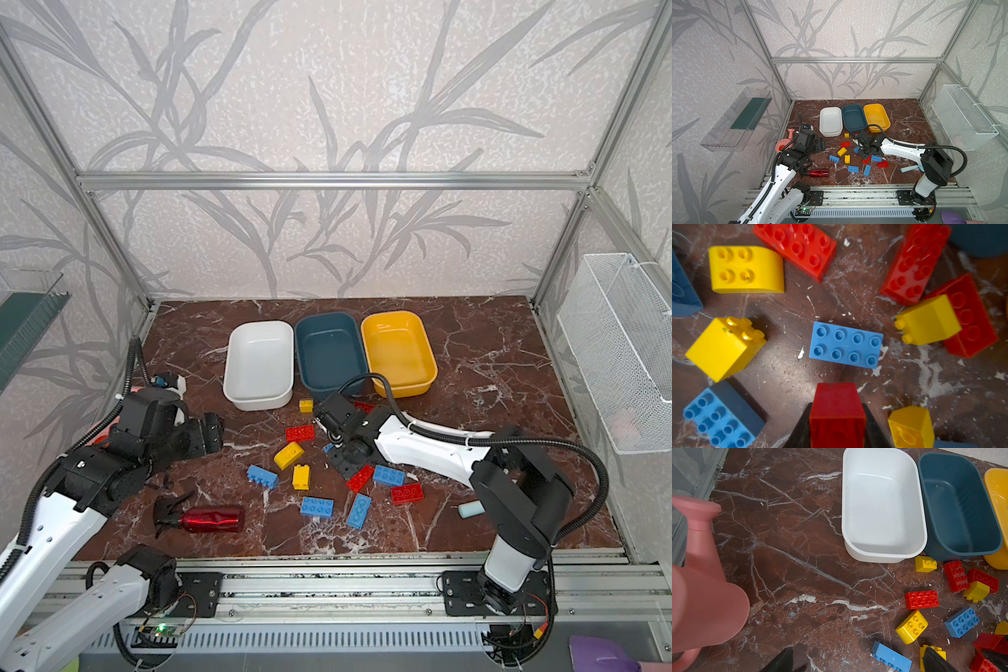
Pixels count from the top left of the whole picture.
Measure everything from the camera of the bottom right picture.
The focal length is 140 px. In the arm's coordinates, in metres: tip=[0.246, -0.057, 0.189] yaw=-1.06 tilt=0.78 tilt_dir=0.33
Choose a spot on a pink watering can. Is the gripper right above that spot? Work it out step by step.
Pink watering can: at (694, 591)
Where the gripper would land: (839, 635)
Offset right in the picture ≈ -0.165 m
Offset up in the picture ≈ 0.052 m
Picture right, in the arm's axes = (cos(yaw), sin(yaw)) = (cos(-1.06), sin(-1.06)) = (0.489, -0.872)
Picture up, in the arm's axes = (-sin(yaw), cos(yaw)) = (0.872, 0.489)
Move = offset right × picture right + offset up × picture up = -0.165 × (0.489, -0.872) + 0.052 × (0.872, 0.489) = (-0.035, 0.169) m
Goal = tip + move = (0.246, -0.057) + (-0.035, 0.169) = (0.211, 0.112) m
Length of the move = √((-0.035)² + 0.169²) = 0.173 m
Lined up (within 0.02 m)? 0.173 ≥ 0.02, so no
